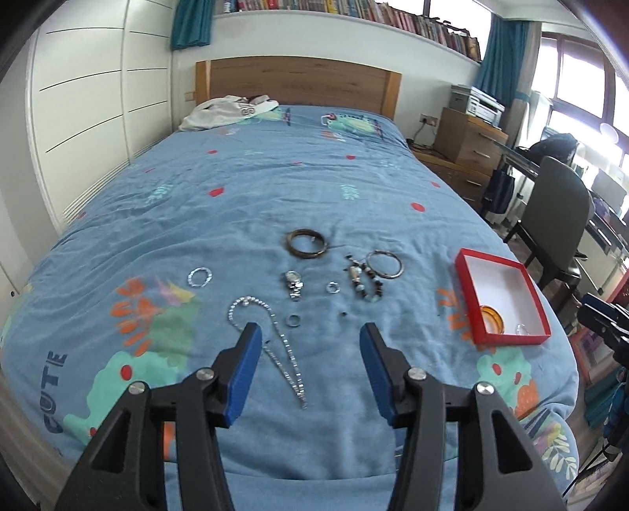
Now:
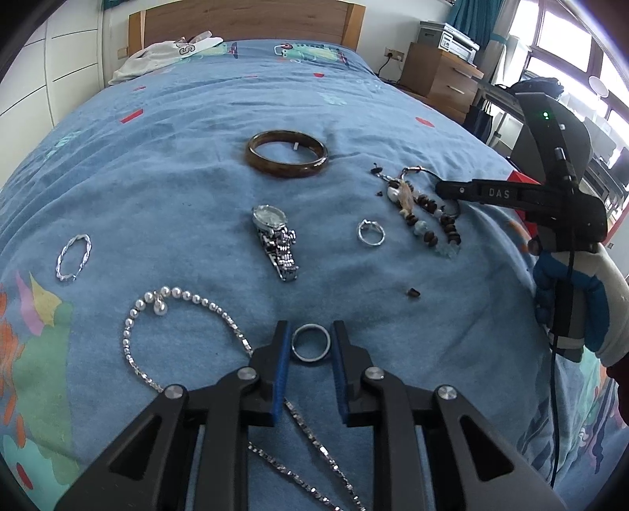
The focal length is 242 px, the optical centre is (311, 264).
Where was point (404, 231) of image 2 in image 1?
[351, 288]
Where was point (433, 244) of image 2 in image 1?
[364, 295]
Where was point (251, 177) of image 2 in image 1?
[287, 257]
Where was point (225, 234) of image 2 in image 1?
[274, 281]
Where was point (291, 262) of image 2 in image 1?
[298, 295]
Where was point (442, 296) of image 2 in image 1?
[358, 317]
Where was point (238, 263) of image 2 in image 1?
[277, 293]
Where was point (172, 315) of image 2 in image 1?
[249, 306]
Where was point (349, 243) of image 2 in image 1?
[322, 290]
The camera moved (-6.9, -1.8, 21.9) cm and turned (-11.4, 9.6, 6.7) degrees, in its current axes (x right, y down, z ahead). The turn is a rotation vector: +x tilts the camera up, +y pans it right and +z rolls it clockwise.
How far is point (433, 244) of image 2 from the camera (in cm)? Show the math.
Same point in image 1: (364, 295)
Lens distortion: too large to triangulate
Estimated depth ≈ 15.8 cm
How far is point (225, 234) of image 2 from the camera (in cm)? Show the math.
Same point in image 1: (274, 281)
Lens distortion: small
With the camera's turn undone = (274, 281) rotated by (11.4, -9.6, -6.7) degrees = (230, 239)
Shift in x = 230 - 225 = 5 px, too small to triangulate
Estimated depth ≈ 14.3 cm
